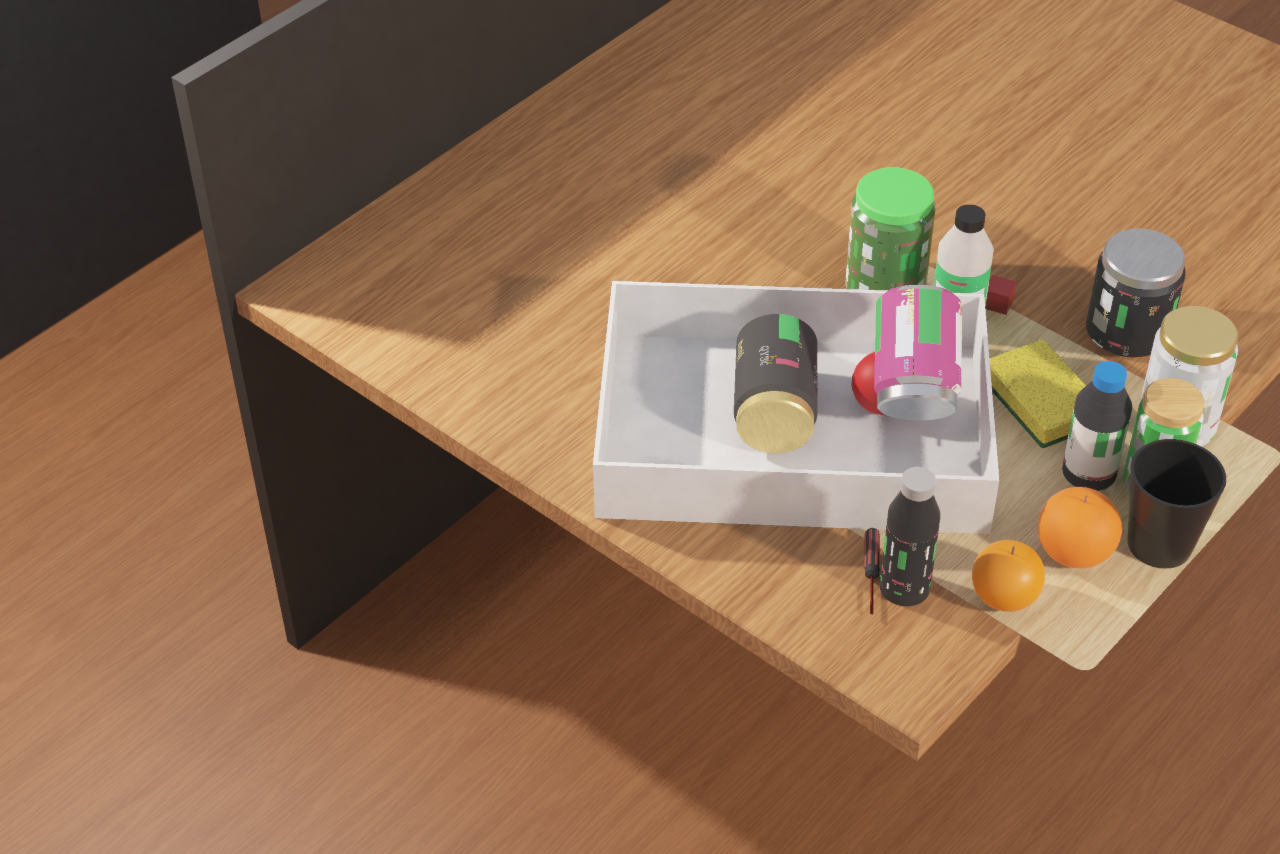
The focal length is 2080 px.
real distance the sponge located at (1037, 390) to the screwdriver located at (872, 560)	0.3 m
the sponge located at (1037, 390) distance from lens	2.1 m
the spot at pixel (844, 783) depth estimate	2.5 m
